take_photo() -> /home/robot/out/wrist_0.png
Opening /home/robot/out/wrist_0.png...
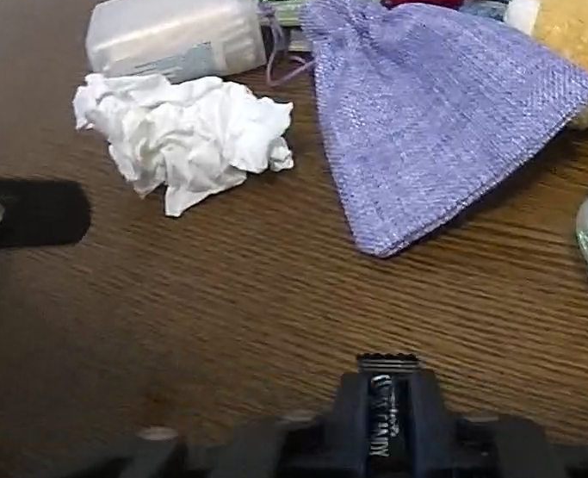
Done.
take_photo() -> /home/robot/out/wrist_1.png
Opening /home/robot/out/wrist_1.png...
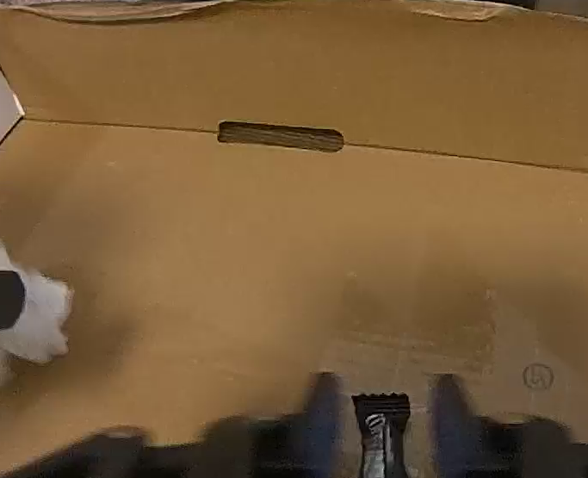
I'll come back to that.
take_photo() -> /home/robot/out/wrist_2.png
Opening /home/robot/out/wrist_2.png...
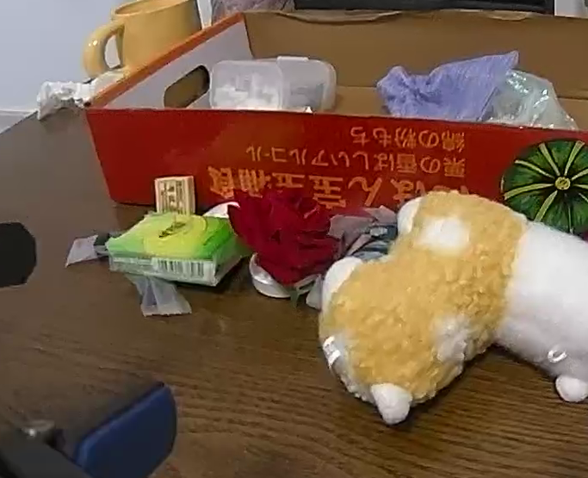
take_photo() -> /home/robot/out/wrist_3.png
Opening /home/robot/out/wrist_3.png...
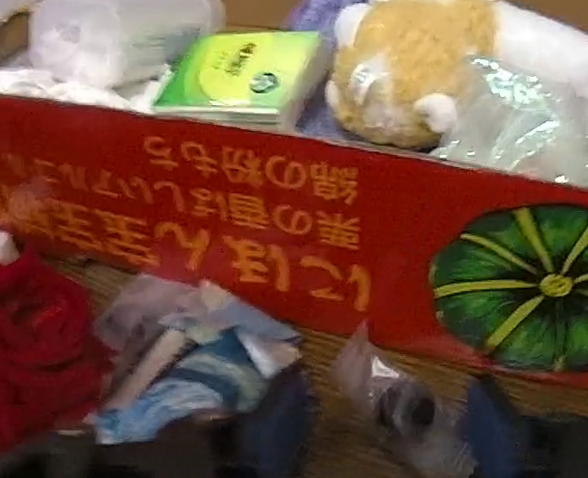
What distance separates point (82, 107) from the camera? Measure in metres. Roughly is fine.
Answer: About 0.17 m
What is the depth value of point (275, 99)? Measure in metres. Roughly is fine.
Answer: About 0.24 m
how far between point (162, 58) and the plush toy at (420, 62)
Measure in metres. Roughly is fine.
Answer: About 0.13 m
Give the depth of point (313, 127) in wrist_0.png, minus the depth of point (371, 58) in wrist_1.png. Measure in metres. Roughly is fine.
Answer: 0.04 m
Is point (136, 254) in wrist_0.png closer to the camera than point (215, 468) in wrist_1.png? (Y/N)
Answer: N
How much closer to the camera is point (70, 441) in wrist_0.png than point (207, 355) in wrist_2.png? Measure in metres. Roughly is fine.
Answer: 0.11 m
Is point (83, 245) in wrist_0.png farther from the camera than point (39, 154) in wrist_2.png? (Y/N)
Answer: N
